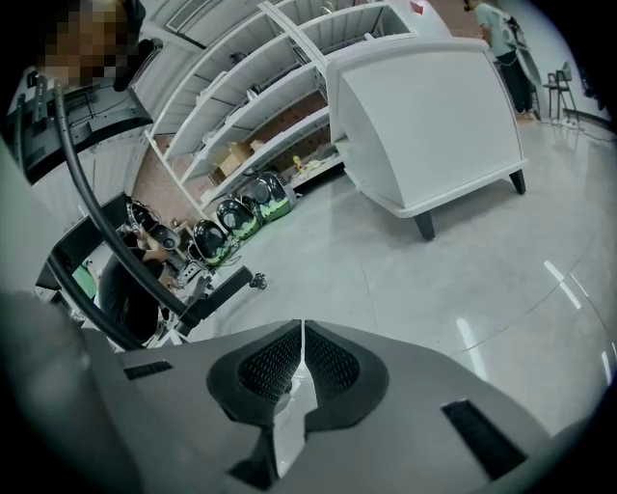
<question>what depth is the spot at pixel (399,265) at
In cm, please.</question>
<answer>The spot at pixel (399,265) is at a depth of 28.6 cm.</answer>
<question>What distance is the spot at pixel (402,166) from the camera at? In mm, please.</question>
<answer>In camera coordinates, the spot at pixel (402,166) has a depth of 235 mm.</answer>
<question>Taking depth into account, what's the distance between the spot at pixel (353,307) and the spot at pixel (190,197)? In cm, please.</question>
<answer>The distance from the spot at pixel (353,307) to the spot at pixel (190,197) is 211.4 cm.</answer>
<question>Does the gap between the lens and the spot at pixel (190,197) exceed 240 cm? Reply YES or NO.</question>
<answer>NO</answer>
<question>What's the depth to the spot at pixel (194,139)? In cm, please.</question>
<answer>The z-distance from the camera to the spot at pixel (194,139) is 142.3 cm.</answer>
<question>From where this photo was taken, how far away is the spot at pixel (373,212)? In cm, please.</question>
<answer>The spot at pixel (373,212) lies at roughly 51.1 cm from the camera.</answer>
